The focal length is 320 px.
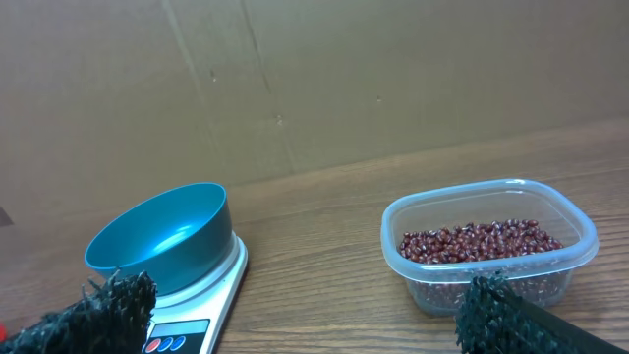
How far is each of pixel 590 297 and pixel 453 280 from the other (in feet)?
0.436

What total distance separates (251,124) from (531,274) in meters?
0.518

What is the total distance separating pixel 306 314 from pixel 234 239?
0.136 meters

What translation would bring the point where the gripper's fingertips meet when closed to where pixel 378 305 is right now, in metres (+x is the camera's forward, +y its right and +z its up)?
(0.220, 0.066, -0.093)

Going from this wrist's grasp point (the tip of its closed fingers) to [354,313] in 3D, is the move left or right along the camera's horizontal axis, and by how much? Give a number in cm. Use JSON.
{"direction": "right", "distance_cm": 4.2}

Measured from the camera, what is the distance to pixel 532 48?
49.6 cm

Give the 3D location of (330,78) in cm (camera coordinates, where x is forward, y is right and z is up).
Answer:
(56.5, 3.3, 17.2)

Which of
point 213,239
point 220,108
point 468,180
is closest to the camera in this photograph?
point 213,239

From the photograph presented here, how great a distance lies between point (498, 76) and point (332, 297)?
1.466 ft

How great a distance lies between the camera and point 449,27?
0.501 metres

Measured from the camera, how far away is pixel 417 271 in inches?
9.67

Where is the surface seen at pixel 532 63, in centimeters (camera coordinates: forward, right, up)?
(50.5, 35.1, 17.9)

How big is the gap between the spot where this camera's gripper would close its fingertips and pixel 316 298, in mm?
267

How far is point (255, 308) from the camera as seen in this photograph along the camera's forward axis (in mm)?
353

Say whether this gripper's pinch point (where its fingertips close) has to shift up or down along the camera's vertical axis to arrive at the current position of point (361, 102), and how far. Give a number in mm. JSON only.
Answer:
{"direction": "up", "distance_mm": 166}

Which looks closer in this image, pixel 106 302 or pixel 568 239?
pixel 106 302

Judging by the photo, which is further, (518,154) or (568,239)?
(518,154)

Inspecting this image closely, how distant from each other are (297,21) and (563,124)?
1.583 ft

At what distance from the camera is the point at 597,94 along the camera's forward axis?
1.671 ft

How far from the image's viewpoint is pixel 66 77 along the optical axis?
0.648 meters

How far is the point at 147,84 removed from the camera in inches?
24.63

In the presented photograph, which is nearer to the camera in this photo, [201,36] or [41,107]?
[201,36]

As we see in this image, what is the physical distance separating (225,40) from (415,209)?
1.465 feet

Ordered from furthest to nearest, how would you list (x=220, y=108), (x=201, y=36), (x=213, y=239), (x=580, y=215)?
(x=220, y=108) > (x=201, y=36) > (x=213, y=239) > (x=580, y=215)

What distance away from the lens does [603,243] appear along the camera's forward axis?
1.012ft

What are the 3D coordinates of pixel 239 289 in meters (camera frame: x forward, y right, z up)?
(0.386, -0.088, -0.138)

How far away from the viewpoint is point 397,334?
280 mm
